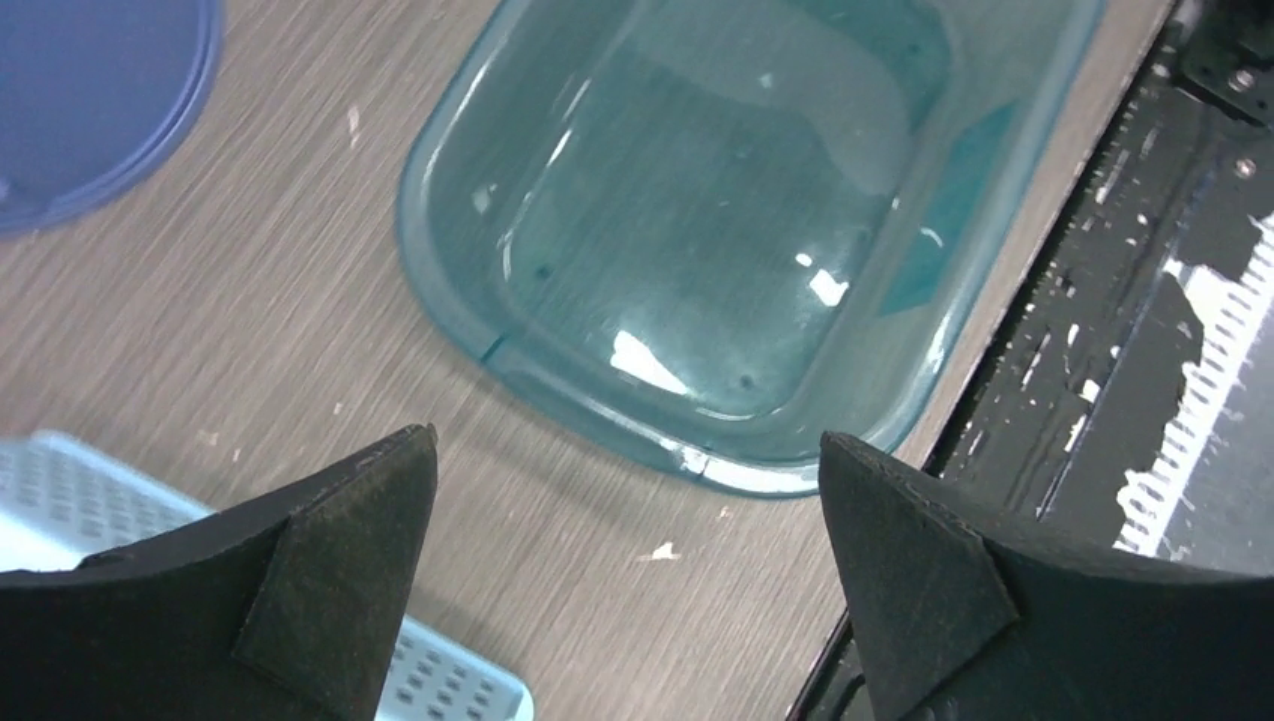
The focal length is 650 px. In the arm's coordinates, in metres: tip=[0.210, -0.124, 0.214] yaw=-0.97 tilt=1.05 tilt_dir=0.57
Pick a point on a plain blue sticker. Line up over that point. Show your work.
Plain blue sticker: pixel (951, 211)
Where the gripper would land: (612, 465)
Offset right in the picture ≈ 0.172 m
Offset up in the picture ≈ 0.127 m
Picture right, in the arm's axes = (cos(yaw), sin(yaw)) = (cos(-0.97), sin(-0.97)) = (0.565, -0.825)
Picture up, in the arm's axes = (-sin(yaw), cos(yaw)) = (0.825, 0.565)
Move = offset right × picture right + offset up × picture up = 0.172 × (0.565, -0.825) + 0.127 × (0.825, 0.565) = (0.202, -0.070) m
New position = tip + move = (0.210, -0.124) + (0.202, -0.070) = (0.412, -0.194) m
Distance to move = √(0.202² + (-0.070)²) = 0.214 m
Lined up already (within 0.02 m)? 0.214 ≥ 0.02, so no
